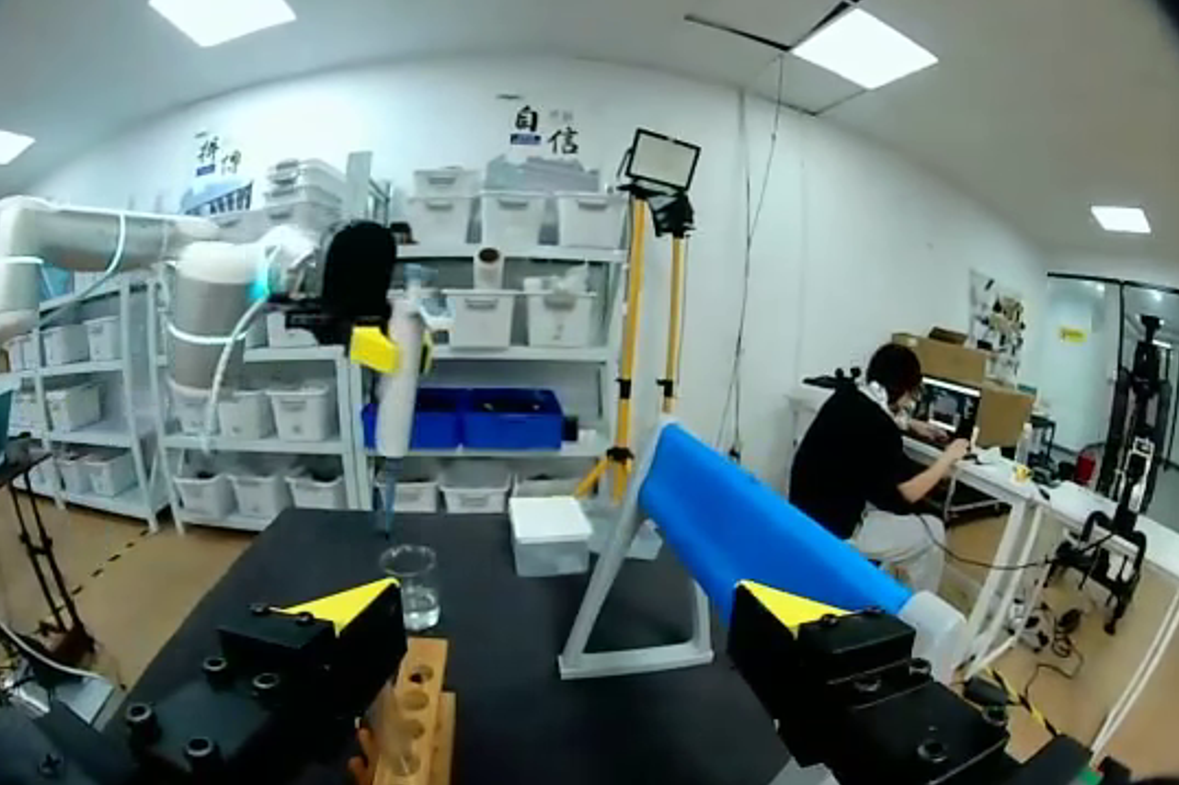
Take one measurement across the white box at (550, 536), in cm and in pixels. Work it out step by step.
Physical size ≈ 10.2 cm
Opposite edges: (514, 538), (591, 534)
Apparent size = √((591 − 514)² + (538 − 534)²) = 77 px
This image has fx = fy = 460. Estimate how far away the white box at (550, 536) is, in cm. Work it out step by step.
Distance = focal length × physical size ÷ apparent size = 460 × 10.2 ÷ 77 = 60.9 cm
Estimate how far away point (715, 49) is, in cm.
177.4
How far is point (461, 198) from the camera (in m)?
1.756
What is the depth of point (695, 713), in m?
0.367
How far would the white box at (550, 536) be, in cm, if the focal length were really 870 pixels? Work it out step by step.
Distance = focal length × physical size ÷ apparent size = 870 × 10.2 ÷ 77 = 115.2 cm
